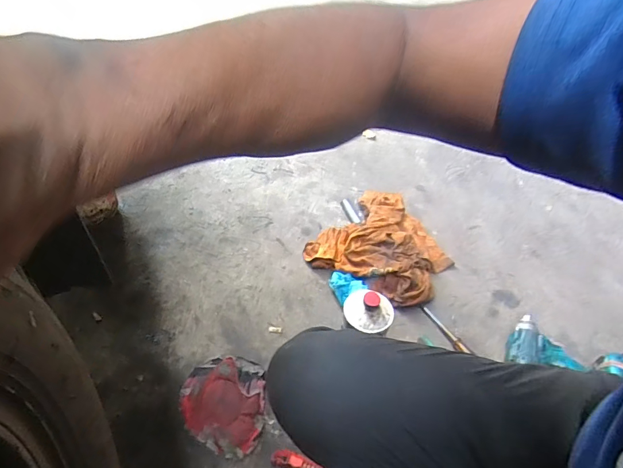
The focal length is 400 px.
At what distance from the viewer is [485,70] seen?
0.25 metres

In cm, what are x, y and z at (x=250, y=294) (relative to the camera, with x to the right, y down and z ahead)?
(-15.0, 14.4, 93.9)

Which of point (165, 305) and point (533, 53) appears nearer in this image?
point (533, 53)

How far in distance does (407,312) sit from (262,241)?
399 millimetres

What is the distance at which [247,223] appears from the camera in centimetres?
108.1

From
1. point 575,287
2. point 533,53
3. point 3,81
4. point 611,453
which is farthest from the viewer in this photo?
point 575,287

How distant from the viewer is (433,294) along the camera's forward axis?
938 millimetres

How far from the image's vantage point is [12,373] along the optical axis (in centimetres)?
36.5

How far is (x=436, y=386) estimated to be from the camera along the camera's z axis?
392mm

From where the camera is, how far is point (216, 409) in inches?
29.32

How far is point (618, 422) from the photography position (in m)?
0.29

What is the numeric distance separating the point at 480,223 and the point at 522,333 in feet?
1.21

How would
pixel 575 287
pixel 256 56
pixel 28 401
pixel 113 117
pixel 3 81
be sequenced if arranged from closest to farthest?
1. pixel 3 81
2. pixel 113 117
3. pixel 256 56
4. pixel 28 401
5. pixel 575 287

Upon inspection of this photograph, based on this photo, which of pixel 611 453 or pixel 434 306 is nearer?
pixel 611 453

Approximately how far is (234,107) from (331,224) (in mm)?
917

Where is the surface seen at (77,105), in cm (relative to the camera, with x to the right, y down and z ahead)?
(-8.3, -4.5, 13.2)

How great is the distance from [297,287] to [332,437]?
57.3cm

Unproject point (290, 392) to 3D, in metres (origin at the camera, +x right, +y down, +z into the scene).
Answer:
(-0.022, 0.155, 0.387)

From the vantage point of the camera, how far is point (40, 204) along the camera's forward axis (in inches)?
4.51

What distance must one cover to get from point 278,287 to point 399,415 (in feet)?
1.96

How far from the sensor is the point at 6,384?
0.36m

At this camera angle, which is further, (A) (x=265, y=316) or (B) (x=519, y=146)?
(A) (x=265, y=316)

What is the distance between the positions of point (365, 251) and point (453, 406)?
583mm
